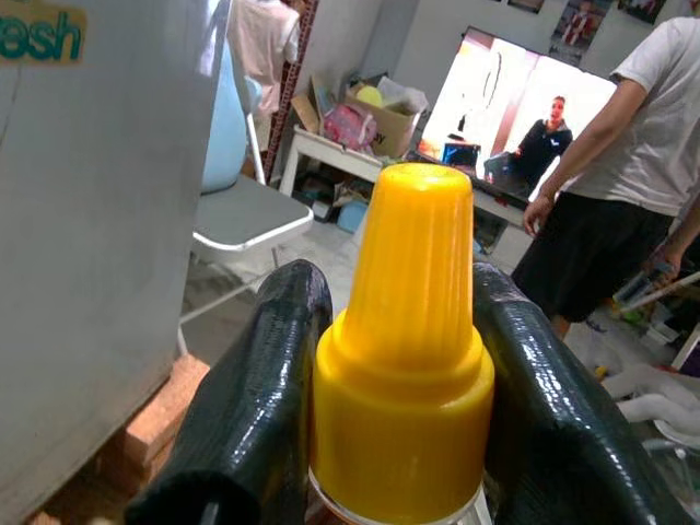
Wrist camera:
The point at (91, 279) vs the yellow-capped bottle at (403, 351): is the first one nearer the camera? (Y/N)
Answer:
N
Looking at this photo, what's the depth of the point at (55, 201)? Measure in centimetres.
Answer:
40.4 centimetres
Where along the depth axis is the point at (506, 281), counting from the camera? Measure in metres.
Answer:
0.085 metres
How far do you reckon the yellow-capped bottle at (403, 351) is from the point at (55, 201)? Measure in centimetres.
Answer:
44.7 centimetres
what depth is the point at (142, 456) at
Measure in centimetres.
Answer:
72.9 centimetres
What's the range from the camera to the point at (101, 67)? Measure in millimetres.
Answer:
387 millimetres
